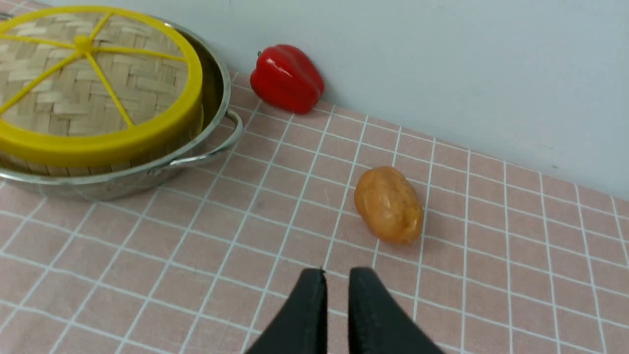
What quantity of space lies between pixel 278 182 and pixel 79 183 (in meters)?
0.204

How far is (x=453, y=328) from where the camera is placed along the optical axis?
43.1 centimetres

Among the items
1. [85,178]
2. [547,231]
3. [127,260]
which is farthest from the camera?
[547,231]

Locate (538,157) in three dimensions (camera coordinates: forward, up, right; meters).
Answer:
(0.599, 0.037, 0.288)

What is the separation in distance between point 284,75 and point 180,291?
28.3cm

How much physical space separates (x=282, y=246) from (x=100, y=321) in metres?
0.176

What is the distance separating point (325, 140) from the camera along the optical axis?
0.573 metres

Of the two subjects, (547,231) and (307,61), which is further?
(307,61)

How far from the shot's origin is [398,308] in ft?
0.306

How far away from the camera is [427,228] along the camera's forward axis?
1.660 feet

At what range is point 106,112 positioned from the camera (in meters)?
0.417

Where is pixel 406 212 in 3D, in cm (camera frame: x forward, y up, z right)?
(44.3, -2.7, 8.2)

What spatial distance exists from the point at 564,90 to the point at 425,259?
0.259 metres

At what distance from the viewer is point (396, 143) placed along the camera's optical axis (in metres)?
0.590

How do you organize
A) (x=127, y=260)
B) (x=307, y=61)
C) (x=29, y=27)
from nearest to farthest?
(x=127, y=260) < (x=29, y=27) < (x=307, y=61)

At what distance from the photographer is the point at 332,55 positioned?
580 mm

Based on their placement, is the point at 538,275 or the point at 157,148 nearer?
the point at 157,148

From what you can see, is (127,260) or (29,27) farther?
(29,27)

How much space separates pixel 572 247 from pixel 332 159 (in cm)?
30.0

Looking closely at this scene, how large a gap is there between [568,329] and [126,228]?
454 mm

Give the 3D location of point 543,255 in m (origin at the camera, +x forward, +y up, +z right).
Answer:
(0.507, -0.080, 0.248)

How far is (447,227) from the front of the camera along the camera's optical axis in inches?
20.15

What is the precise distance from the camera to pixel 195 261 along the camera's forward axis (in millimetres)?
435
